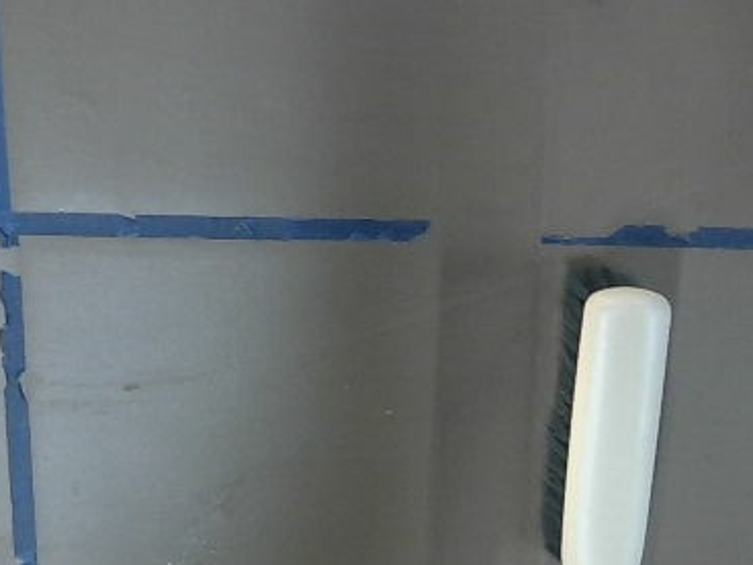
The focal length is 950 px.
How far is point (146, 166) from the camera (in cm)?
41.4
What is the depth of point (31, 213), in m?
0.412
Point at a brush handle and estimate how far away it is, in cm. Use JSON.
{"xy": [629, 322], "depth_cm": 40.1}
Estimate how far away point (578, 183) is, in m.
0.440
